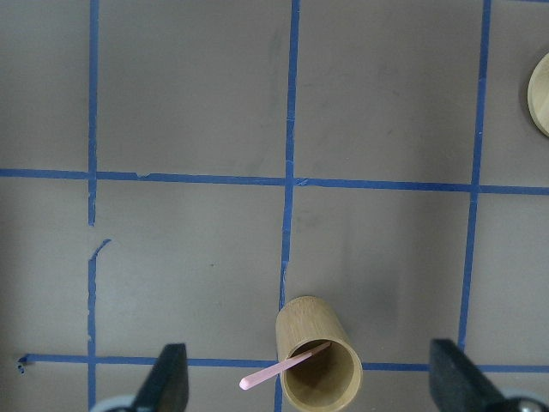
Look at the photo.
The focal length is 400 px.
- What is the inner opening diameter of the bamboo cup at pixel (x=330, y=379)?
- 0.07 m
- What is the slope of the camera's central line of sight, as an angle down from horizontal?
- 85 degrees
